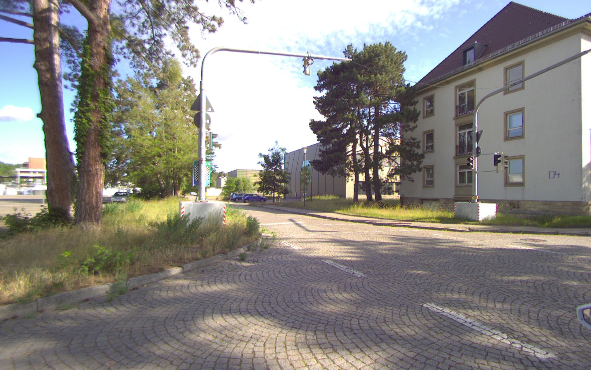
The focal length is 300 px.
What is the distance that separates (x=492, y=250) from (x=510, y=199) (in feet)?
64.2

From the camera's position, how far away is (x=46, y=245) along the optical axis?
6479mm

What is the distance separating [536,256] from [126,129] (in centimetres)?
4380

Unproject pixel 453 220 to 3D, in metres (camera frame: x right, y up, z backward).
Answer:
(8.14, -1.66, -15.84)

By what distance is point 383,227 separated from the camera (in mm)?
12870

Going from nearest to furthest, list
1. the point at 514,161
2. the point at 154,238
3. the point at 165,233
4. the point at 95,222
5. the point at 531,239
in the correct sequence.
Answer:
1. the point at 154,238
2. the point at 165,233
3. the point at 95,222
4. the point at 531,239
5. the point at 514,161

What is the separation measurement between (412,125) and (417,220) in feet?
47.4

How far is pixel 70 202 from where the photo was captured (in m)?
9.52

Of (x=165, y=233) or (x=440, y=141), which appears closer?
(x=165, y=233)

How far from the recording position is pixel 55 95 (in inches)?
356

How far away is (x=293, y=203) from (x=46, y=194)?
22012 millimetres

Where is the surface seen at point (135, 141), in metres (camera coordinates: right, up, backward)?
(-19.72, 5.31, -36.95)

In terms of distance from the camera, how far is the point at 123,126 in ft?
133

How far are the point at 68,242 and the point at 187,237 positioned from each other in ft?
8.39

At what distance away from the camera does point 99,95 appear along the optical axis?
28.5 ft

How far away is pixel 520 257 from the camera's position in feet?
22.4

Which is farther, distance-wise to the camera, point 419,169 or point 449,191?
point 419,169

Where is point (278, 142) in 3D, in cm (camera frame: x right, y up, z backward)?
(-261, 563, -4008)

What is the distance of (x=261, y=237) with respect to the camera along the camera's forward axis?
8737 millimetres

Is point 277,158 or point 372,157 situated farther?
point 277,158

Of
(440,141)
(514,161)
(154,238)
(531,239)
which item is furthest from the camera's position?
(440,141)

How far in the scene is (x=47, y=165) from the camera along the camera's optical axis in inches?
358

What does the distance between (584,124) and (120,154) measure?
46.5m
